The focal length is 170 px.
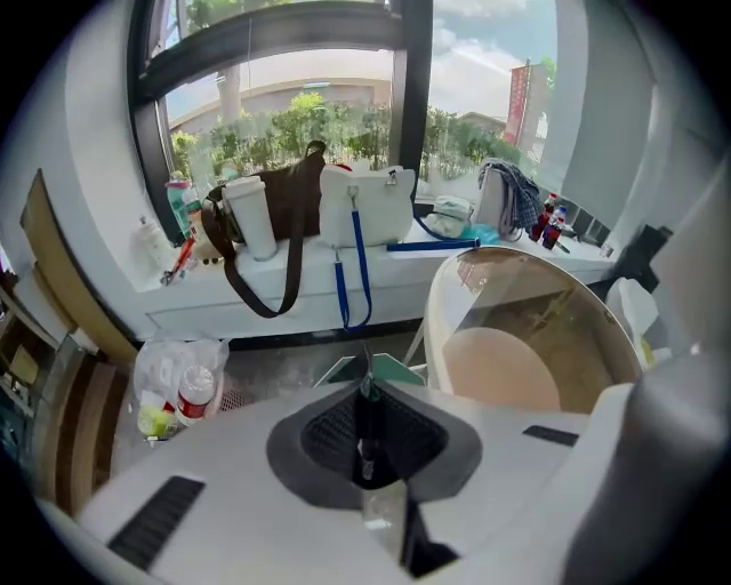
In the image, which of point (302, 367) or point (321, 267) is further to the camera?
point (302, 367)

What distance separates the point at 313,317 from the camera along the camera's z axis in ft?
1.66

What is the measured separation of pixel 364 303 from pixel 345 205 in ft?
0.88

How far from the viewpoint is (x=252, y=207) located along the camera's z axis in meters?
0.30

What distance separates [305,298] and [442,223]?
17.84 inches

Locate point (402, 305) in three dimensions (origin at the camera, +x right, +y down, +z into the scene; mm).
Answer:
(113, 37, 532)

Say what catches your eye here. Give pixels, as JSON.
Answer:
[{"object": "white window ledge", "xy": [314, 299]}]

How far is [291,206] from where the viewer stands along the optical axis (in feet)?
1.28

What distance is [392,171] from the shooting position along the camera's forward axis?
31.8 cm

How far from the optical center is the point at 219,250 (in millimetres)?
346

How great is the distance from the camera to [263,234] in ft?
1.17

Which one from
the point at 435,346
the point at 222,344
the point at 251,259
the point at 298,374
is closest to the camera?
the point at 435,346

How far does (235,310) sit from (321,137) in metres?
0.67

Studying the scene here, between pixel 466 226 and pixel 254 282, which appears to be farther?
pixel 466 226

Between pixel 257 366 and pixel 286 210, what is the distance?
597 mm

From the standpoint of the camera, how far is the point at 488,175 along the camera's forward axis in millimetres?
428

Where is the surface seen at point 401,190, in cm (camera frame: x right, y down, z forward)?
(7.8, -23.2, 34.7)

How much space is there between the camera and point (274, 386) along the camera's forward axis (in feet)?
1.85
